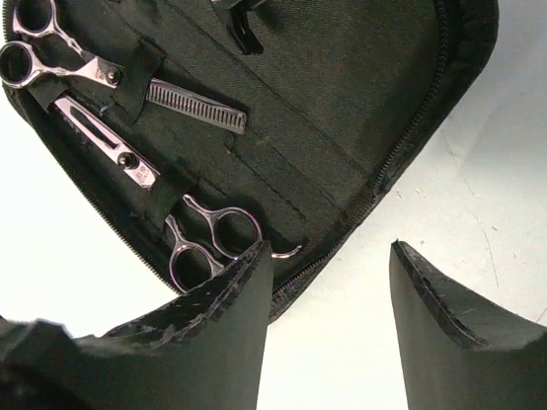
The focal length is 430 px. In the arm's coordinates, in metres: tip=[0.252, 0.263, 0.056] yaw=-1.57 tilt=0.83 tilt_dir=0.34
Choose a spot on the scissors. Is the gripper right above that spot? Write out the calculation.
Scissors: pixel (16, 61)
Where the gripper would land: (364, 229)
Gap right in the image ≈ -0.188 m
Gap up in the image ≈ 0.082 m
Image right, in the arm's axes = (cos(yaw), sin(yaw)) = (cos(-1.57), sin(-1.57)) = (0.001, -1.000)
Image up, in the arm's axes = (-sin(yaw), cos(yaw)) = (1.000, 0.001)
Move = gap right · image right + gap up · image up = -0.188 · (0.001, -1.000) + 0.082 · (1.000, 0.001) = (0.082, 0.188) m
Target = tip + move = (0.252, 0.263) + (0.082, 0.188) = (0.334, 0.451) m
Distance to move = √(0.082² + 0.188²) = 0.205 m
Lined up (within 0.02 m)? 0.205 ≥ 0.02, so no
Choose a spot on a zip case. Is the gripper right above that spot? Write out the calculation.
Zip case: pixel (274, 75)
Where the gripper would land: (364, 229)
Gap right in the image ≈ -0.037 m
Gap up in the image ≈ 0.067 m
Image right, in the arm's axes = (cos(yaw), sin(yaw)) = (cos(-1.57), sin(-1.57)) = (0.001, -1.000)
Image up, in the arm's axes = (-sin(yaw), cos(yaw)) = (1.000, 0.001)
Move = gap right · image right + gap up · image up = -0.037 · (0.001, -1.000) + 0.067 · (1.000, 0.001) = (0.067, 0.037) m
Target = tip + move = (0.252, 0.263) + (0.067, 0.037) = (0.319, 0.300) m
Distance to move = √(0.067² + 0.037²) = 0.077 m
Lined up (within 0.02 m)? 0.077 ≥ 0.02, so no
